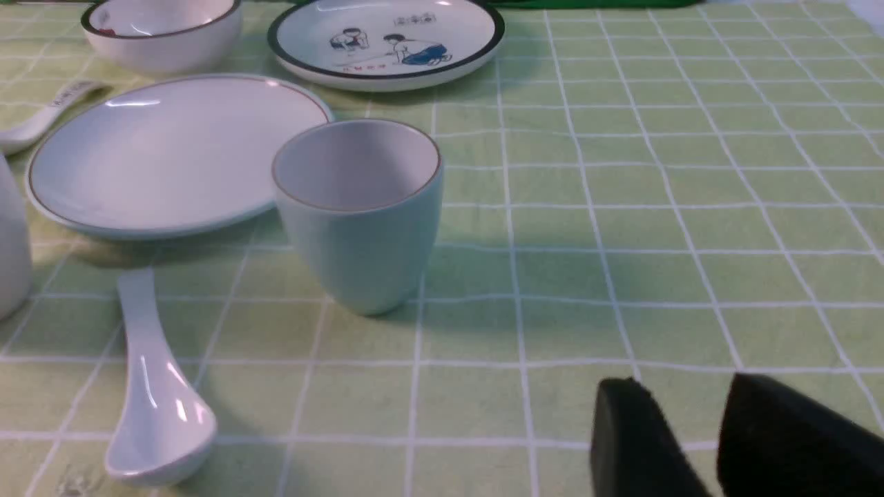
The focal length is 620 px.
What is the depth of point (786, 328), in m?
0.299
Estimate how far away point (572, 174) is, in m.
0.395
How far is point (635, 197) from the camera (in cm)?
37.7
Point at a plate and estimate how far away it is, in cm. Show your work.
Position in the image: (388, 45)
Edge pixels: (270, 45), (498, 45)
Apparent size = 498 - 270 = 228 px
Physical size ≈ 17.8 cm
Distance = focal length × physical size / apparent size = 620 × 17.8 / 228 = 48.4 cm
